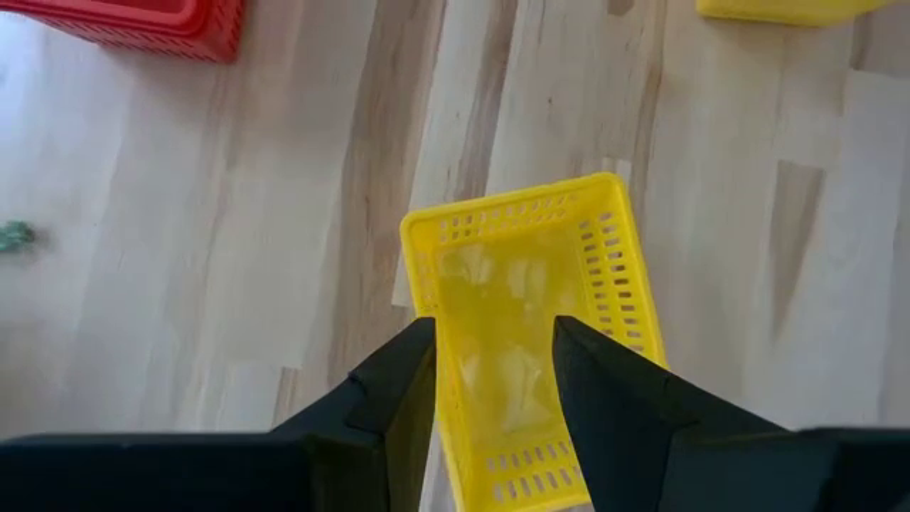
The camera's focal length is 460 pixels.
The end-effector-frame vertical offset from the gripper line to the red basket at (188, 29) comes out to 8.5 cm up.
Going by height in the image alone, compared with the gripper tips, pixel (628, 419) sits lower.
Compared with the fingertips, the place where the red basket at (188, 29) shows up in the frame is higher.
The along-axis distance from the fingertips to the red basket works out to 14.4 cm.
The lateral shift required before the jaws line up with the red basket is 13.9 cm left.
